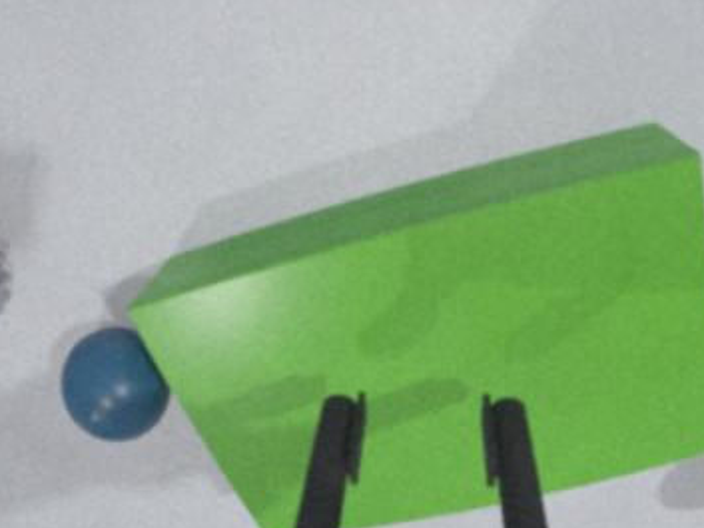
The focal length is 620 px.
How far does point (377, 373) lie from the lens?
0.589 feet

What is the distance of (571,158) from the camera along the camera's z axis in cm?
16.7

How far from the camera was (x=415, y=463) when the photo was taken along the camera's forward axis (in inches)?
7.61

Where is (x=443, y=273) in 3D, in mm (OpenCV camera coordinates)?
(24, 3, 163)

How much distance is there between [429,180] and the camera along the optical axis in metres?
0.19

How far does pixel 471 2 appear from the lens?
16.8 cm

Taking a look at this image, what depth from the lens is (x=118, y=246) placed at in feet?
0.71

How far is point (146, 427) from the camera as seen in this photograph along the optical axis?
0.21 metres

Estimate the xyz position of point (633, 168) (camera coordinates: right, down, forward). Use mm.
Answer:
(71, -25, 145)

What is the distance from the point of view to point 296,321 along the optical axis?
17.5cm

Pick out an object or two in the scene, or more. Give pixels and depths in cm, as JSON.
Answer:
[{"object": "ball", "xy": [114, 385], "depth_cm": 19.8}, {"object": "box", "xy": [453, 321], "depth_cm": 16.9}]
